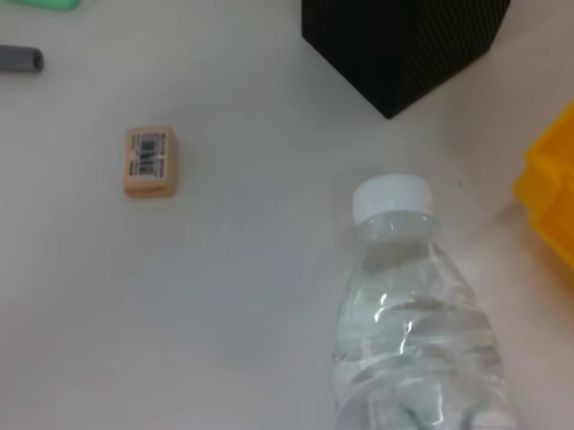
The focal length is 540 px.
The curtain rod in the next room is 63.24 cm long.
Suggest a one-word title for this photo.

Bottle

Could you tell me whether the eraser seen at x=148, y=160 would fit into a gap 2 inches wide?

Yes

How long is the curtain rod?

63.24 cm

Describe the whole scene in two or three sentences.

A clear plastic bottle with a white cap is on a pale surface, with a small tan block bearing a barcode label to its upper left. A black boxy object is at the top, and part of a yellow-orange object shows at the right edge. Parts of a grey cylindrical item and a green item are visible at the upper left.

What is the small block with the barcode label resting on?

A pale, flat surface

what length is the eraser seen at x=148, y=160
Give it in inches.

Approximately 1.3 inches

